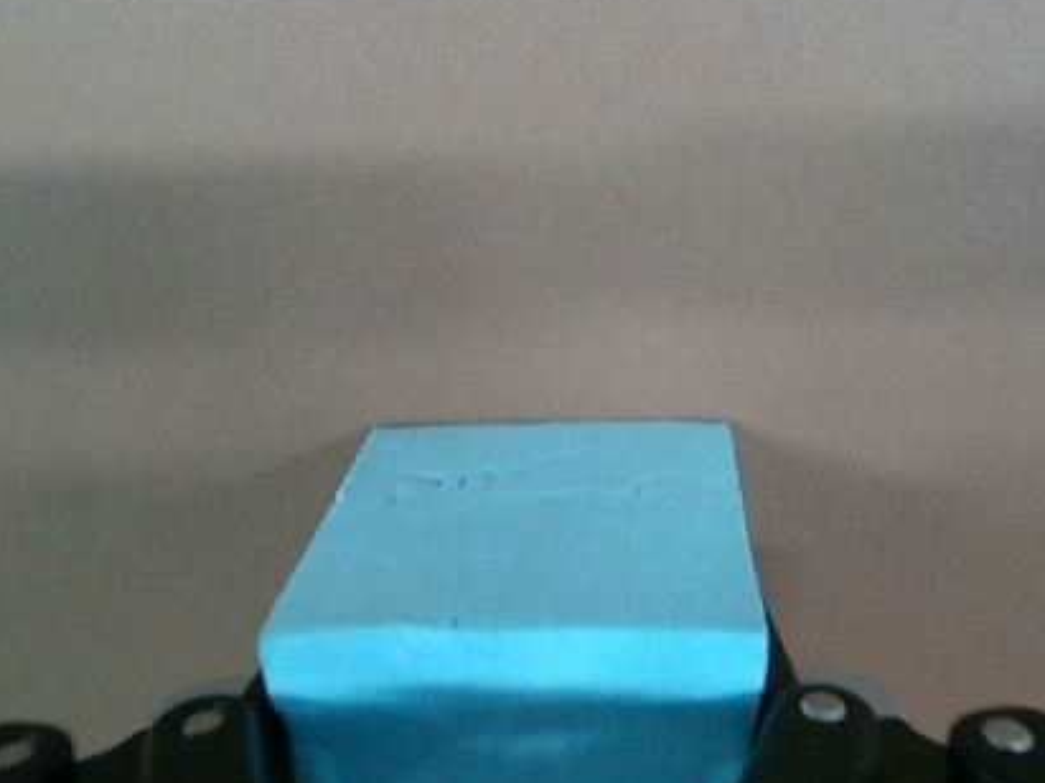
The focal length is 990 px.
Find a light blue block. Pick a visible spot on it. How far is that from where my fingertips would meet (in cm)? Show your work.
Where the fingertips would meet: at (541, 608), depth ≈ 16.4 cm
Light blue block: at (517, 639), depth ≈ 10.9 cm
Ahead = object depth - fingertip depth = 10.9 - 16.4 = -5.5 cm
Right of the fingertips ≈ 0.1 cm
Down from the fingertips ≈ -1.7 cm
Total distance = √(ahead² + right² + down²) = √((-5.5)² + 0.1² + (-1.7)²) = 5.8 cm
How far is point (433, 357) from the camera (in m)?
0.17
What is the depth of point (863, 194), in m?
0.16
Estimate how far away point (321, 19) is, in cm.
15.6
